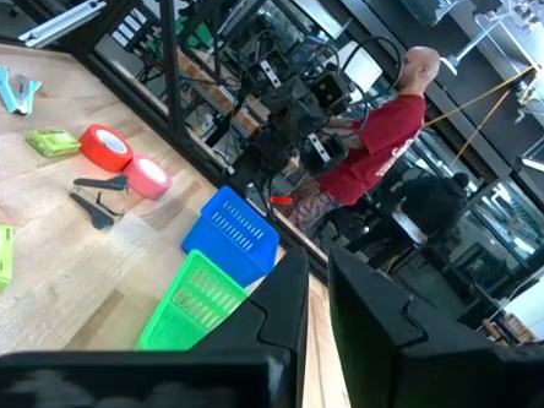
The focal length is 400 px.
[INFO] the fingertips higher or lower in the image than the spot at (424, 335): higher
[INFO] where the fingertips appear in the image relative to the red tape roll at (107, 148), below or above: below
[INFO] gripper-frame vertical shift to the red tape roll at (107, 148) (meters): 0.05 down
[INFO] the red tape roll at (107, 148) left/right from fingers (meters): 0.23 to the left
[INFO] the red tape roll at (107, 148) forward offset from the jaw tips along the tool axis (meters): 0.37
